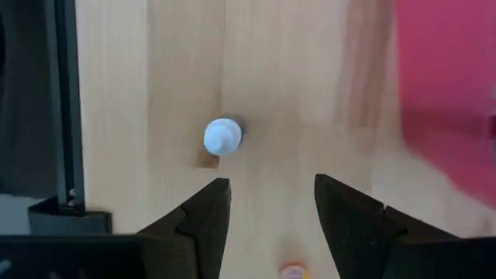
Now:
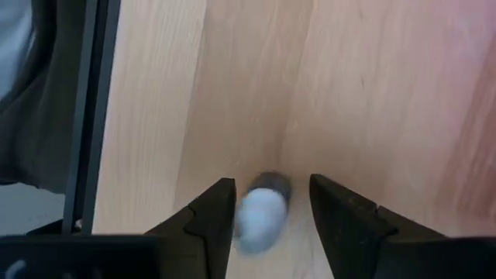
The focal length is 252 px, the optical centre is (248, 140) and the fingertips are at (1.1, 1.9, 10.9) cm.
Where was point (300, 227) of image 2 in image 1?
[244, 163]
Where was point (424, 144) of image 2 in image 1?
[319, 80]
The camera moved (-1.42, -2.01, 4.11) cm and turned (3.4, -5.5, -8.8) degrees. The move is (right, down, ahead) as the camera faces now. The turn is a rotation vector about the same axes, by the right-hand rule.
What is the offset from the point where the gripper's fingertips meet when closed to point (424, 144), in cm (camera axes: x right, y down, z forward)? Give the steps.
Match in image 1: (319, 80)
Lens distortion: small
With the camera's turn undone = (319, 80) rotated by (-3.4, 5.5, 8.8) degrees = (352, 107)
Shift in x = 352 − 424 = -72 px
Pixels from centre = 352 − 248 = 104 px
Depth = (focal length × move right − pixels from centre × move ahead) / shift = (252 × (-1.42) − 104 × 4.11) / (-72) = (-357.84 − 427.44) / (-72) = -785.28 / (-72) = 10.9 cm
Right of the camera = (x − centre x) × depth / focal length = (424 − 248) × 10.9 / 252 = 7.6 cm
Down from the camera = (y − centre y) × depth / focal length = (144 − 140) × 10.9 / 252 = 0.2 cm
From the fingertips = (right, down, depth) − fingertips = (7.6, 0.2, 10.9) − (1.1, 1.9, 10.9) = (6.5, -1.7, 0.0) cm
Between the fingers? no
